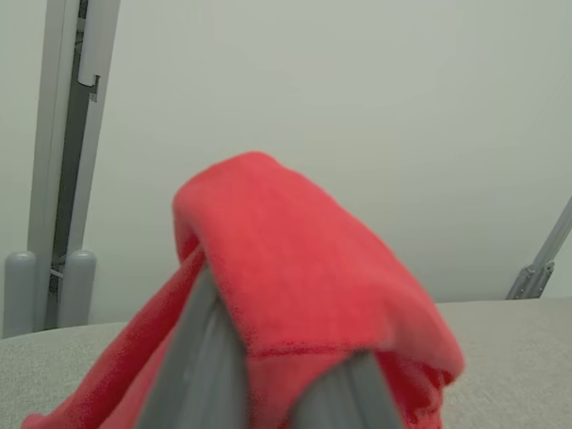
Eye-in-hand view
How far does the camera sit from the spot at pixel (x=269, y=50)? about 57.0 centimeters
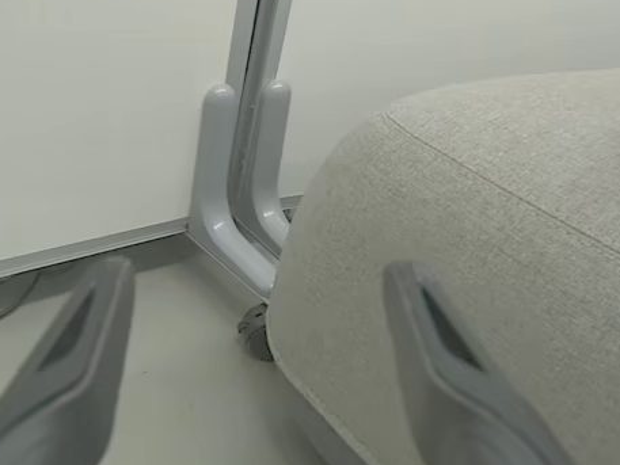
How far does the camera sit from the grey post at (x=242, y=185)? about 78.9 centimeters
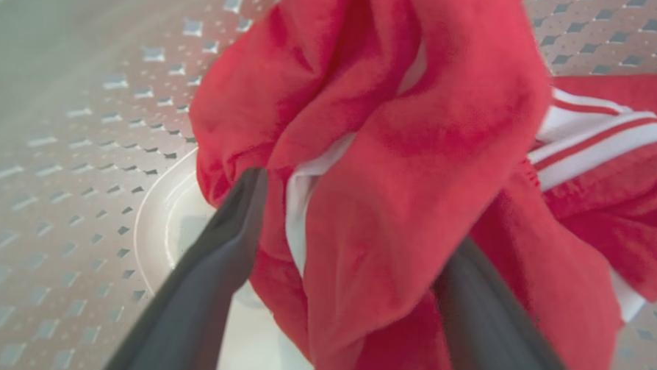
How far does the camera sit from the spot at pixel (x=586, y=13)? about 14.5 centimeters
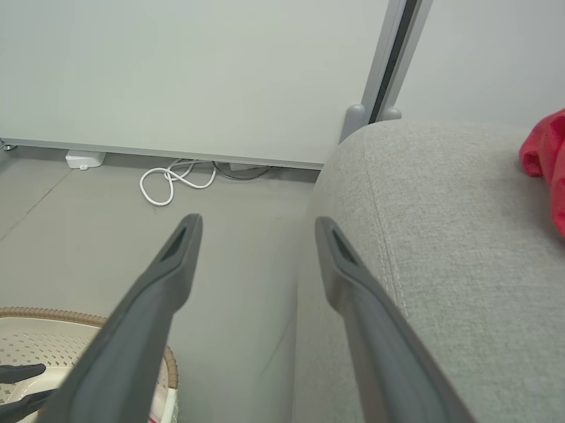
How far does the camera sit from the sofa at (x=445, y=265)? about 18.9 centimeters
